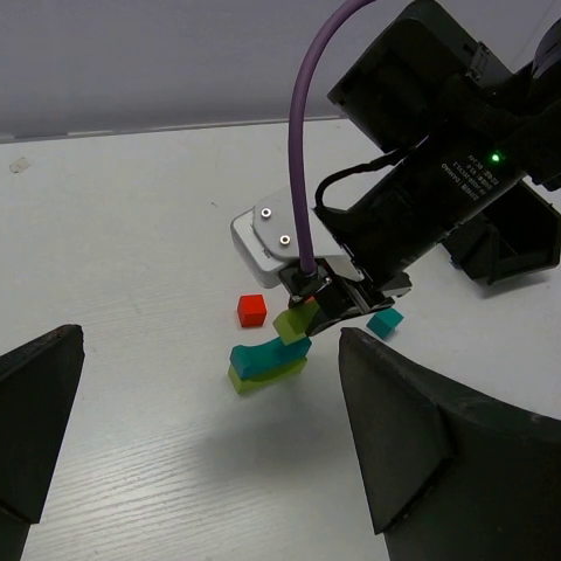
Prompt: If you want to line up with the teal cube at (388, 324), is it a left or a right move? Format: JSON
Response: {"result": "right"}

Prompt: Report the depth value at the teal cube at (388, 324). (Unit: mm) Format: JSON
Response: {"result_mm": 505}

